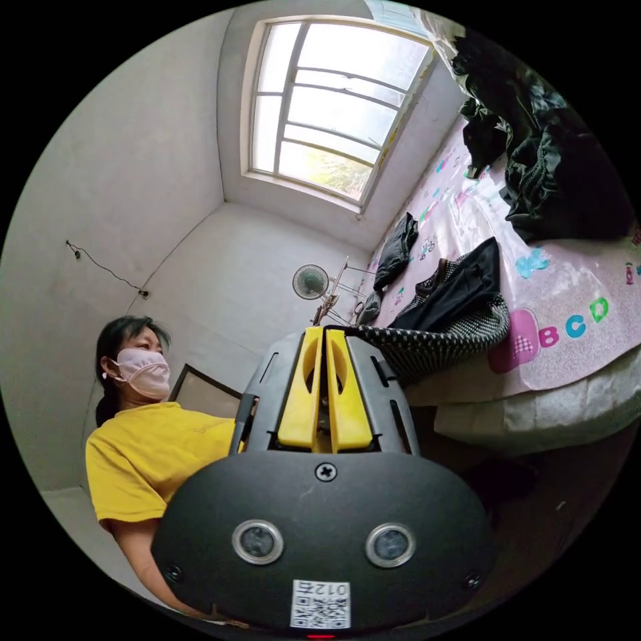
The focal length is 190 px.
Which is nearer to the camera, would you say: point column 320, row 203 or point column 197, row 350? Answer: point column 197, row 350
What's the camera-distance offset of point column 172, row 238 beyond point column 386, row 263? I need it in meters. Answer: 0.8
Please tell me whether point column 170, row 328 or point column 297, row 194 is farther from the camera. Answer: point column 297, row 194
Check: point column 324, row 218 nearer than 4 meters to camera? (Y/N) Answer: Y
